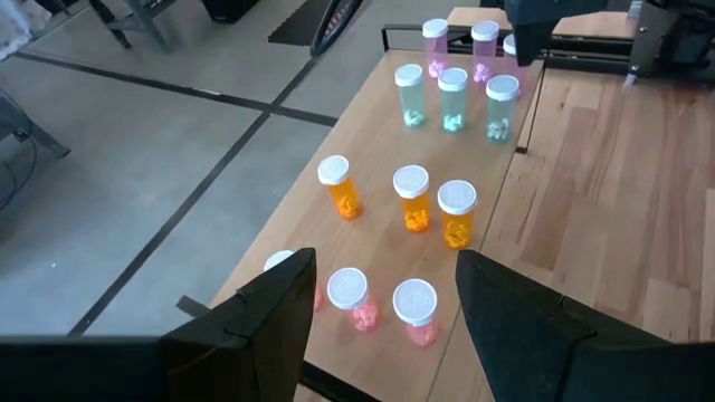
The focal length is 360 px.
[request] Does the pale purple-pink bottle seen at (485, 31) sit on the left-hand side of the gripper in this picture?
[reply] nope
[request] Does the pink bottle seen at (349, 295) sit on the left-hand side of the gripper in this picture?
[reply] yep
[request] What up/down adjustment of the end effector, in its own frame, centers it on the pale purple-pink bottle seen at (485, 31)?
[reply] You'd move 9.6 centimetres up.
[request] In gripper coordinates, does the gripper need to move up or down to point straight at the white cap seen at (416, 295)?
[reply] Move down.
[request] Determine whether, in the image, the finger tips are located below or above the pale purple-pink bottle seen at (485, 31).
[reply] The finger tips appear below the pale purple-pink bottle seen at (485, 31) in the image.
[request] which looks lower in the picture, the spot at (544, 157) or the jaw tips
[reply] In the picture, the jaw tips appear lower than the spot at (544, 157).
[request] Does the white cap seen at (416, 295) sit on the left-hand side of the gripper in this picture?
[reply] nope
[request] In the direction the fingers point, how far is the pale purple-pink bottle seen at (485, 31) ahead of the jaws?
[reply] It's 31.1 centimetres.
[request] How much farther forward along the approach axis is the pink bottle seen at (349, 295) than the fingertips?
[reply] Close to 10.0 centimetres.
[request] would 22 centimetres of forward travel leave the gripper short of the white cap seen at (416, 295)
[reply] nope
